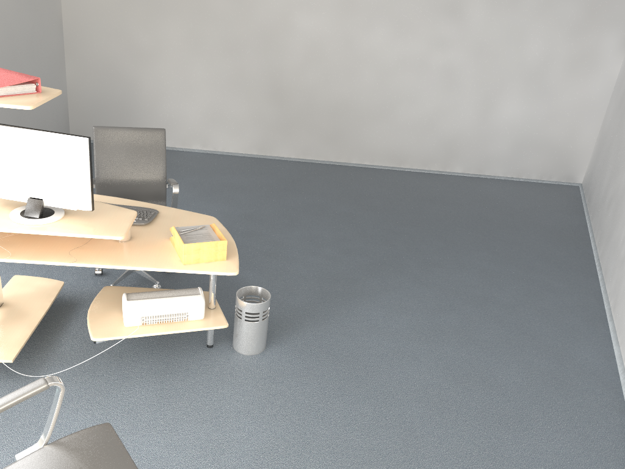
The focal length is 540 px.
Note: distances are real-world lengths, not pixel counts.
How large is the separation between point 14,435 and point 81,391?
1.26ft

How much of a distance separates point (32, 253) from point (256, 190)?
137 inches

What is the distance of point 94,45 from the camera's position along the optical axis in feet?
21.1

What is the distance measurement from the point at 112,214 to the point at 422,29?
516cm

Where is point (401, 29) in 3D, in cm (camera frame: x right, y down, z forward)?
(110, -252, 667)

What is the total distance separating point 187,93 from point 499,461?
556 cm

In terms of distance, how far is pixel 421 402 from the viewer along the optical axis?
3.09m

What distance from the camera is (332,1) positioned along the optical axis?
647 cm

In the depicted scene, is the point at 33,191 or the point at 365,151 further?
the point at 365,151

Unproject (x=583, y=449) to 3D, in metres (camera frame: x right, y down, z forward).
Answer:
(1.45, 1.15, 2.90)

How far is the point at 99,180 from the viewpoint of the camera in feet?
12.3

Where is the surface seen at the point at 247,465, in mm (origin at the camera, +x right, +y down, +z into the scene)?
(-306, 1085, 2549)

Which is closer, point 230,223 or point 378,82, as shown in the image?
point 230,223

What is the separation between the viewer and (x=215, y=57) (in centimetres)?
661

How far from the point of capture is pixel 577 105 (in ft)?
23.8

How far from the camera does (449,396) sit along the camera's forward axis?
317 centimetres

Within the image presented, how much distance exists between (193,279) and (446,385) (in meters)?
1.96

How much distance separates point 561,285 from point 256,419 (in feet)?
10.3

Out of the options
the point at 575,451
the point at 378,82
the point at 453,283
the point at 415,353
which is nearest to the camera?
the point at 575,451

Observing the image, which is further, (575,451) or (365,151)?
(365,151)

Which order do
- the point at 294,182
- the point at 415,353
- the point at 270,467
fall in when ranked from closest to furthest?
the point at 270,467 < the point at 415,353 < the point at 294,182

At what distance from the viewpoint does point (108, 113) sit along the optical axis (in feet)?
22.2

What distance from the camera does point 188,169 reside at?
20.9ft
